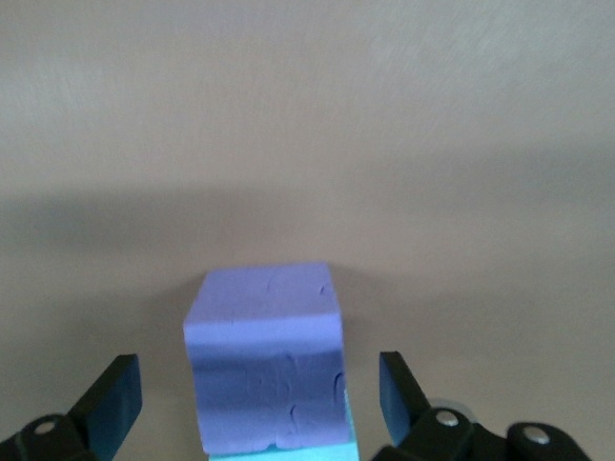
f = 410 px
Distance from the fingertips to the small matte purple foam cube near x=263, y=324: 2.8cm.
